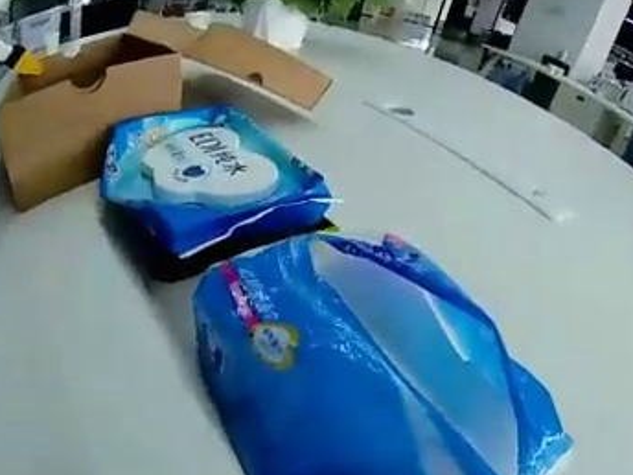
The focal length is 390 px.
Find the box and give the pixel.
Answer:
[89, 113]

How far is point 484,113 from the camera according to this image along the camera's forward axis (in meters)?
0.602

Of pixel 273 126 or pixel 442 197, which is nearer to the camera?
pixel 442 197

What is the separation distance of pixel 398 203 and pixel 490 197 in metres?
0.103

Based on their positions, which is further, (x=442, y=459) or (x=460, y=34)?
(x=460, y=34)

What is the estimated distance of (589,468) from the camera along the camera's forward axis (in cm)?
13.1

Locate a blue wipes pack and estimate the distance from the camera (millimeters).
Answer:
[218, 177], 221 millimeters

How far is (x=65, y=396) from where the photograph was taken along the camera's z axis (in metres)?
0.141

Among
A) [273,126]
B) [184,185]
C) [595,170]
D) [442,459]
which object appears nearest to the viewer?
[442,459]

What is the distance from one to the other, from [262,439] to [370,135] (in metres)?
0.345

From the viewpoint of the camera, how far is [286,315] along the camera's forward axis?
0.425 feet

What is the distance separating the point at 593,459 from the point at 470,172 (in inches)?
11.70

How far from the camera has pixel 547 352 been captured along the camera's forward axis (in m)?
0.191

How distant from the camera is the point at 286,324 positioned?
12.7 centimetres

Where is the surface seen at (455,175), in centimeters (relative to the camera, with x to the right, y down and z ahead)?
(12.9, -6.4, 35.6)

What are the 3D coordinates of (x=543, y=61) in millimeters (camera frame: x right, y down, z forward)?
(2675, -2501, 4079)

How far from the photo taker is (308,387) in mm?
111

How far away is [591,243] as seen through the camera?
0.311m

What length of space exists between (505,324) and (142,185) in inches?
9.34
